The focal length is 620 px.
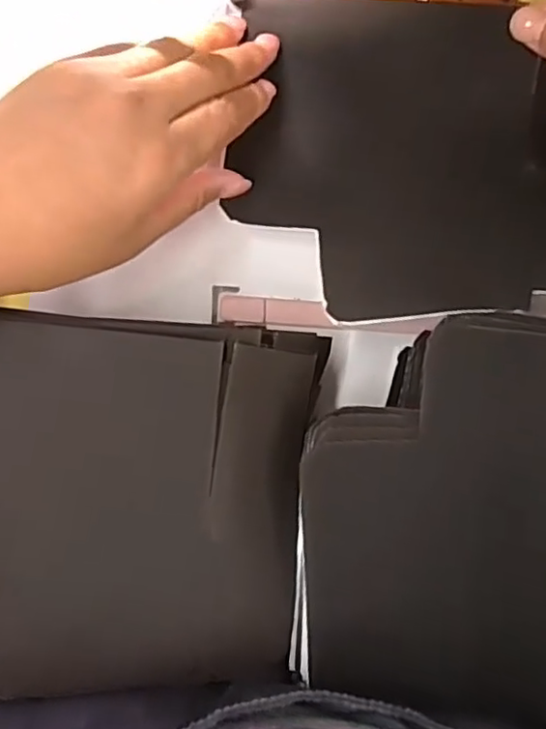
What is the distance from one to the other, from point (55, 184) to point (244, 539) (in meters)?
0.153

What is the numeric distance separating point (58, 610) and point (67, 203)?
0.523 feet

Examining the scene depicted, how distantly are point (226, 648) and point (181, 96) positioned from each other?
0.216 meters

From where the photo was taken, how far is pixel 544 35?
0.855ft

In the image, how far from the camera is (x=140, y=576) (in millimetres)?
248

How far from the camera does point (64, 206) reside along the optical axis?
210 millimetres

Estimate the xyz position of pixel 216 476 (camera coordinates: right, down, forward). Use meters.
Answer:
(-0.023, 0.043, 0.246)

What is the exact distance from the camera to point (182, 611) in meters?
0.250

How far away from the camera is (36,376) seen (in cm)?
24.0

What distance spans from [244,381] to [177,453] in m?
0.039

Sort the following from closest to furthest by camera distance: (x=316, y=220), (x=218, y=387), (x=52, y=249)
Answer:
(x=52, y=249) < (x=218, y=387) < (x=316, y=220)

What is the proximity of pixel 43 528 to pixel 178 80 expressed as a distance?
0.182 metres

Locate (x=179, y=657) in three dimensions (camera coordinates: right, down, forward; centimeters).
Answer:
(-3.8, 11.7, 25.3)

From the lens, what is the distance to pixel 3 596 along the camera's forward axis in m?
0.247

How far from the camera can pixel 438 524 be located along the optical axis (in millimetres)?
253

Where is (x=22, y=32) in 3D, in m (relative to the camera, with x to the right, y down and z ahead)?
(-0.141, -0.187, 0.330)

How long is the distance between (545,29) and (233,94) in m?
0.135

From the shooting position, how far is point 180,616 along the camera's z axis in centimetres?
25.0

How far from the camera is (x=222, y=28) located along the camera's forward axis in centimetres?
26.3

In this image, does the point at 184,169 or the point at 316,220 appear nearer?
the point at 184,169

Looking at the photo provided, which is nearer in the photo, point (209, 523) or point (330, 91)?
point (209, 523)

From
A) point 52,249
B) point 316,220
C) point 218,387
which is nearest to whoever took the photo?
point 52,249

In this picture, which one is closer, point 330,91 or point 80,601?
point 80,601
